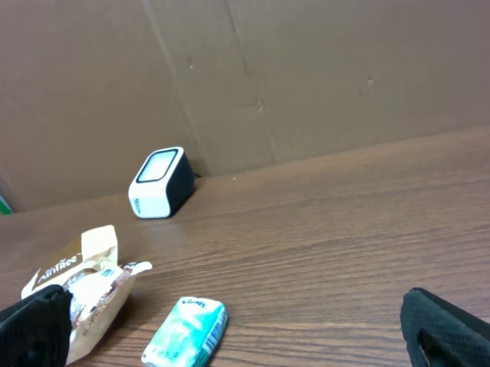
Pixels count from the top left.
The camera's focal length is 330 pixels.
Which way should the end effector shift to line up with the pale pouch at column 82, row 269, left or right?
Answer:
left
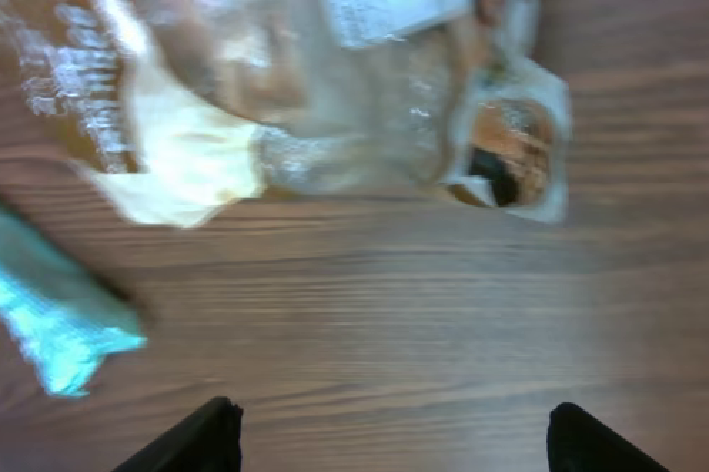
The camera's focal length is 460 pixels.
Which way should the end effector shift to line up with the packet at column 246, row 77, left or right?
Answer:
left
